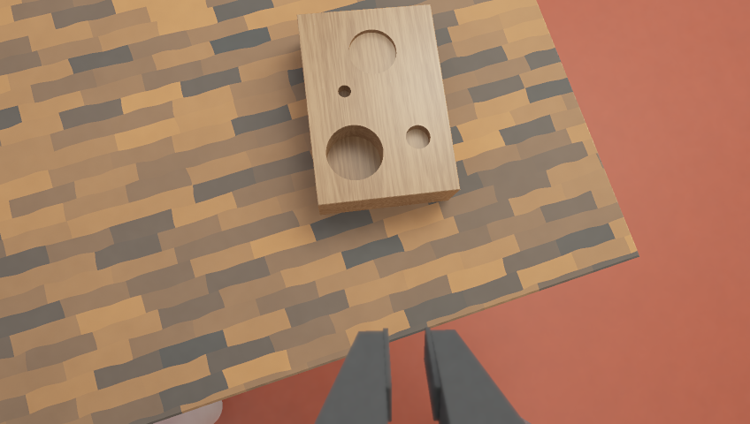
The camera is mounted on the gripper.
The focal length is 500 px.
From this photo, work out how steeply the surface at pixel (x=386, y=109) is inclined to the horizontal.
about 0 deg
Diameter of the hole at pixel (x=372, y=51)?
about 4.2 centimeters
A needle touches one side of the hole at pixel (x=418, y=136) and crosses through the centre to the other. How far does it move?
about 2.2 centimeters
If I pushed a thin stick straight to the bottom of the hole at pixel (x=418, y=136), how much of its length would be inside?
about 1.0 centimeters
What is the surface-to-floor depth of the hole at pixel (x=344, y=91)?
about 1.2 centimeters
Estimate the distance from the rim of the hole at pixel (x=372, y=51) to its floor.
about 0.5 centimeters
